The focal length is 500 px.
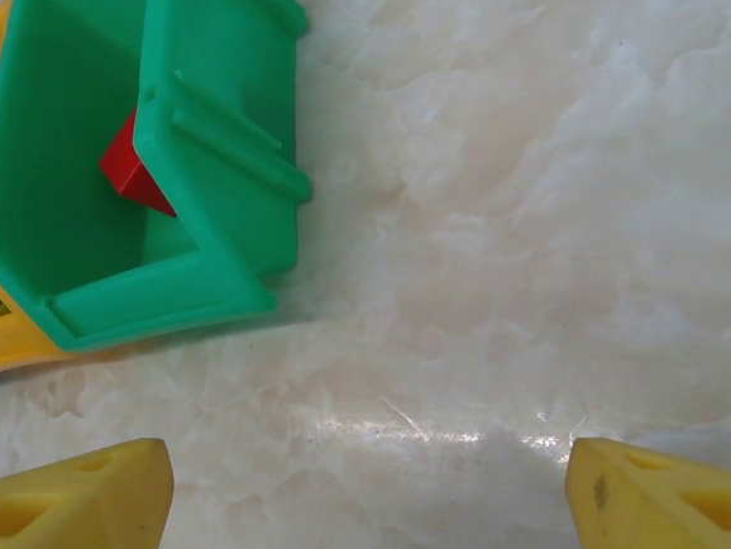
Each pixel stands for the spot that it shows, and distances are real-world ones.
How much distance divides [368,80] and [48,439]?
0.840 feet

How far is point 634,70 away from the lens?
0.493 feet

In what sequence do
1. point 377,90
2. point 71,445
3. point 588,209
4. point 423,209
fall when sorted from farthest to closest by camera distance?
point 71,445 → point 377,90 → point 423,209 → point 588,209

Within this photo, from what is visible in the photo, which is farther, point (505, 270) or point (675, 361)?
point (505, 270)

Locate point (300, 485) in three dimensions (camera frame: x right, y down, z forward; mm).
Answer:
(-23, 75, 177)

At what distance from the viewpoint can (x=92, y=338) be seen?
8.30 inches

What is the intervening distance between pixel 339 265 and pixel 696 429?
12.4cm

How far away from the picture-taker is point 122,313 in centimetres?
19.8

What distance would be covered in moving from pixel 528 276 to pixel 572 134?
4.7 cm

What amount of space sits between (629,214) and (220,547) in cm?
18.6

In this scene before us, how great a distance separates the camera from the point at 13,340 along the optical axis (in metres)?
0.24

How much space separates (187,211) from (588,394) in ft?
0.42

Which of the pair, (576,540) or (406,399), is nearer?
(576,540)

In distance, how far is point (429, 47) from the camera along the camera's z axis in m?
0.20

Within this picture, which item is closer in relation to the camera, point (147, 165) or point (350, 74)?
point (147, 165)

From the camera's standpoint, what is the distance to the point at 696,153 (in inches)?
5.32

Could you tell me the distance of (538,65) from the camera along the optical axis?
16.8cm

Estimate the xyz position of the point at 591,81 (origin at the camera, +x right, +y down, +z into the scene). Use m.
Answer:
(0.072, -0.061, 0.157)

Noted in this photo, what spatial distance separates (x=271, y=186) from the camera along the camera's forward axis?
18.9 cm

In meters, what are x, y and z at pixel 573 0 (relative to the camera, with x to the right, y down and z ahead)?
(0.071, -0.093, 0.167)

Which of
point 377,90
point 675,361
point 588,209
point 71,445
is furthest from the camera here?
point 71,445

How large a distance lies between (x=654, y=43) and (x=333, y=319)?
0.452 ft

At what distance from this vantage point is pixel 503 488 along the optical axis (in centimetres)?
14.0
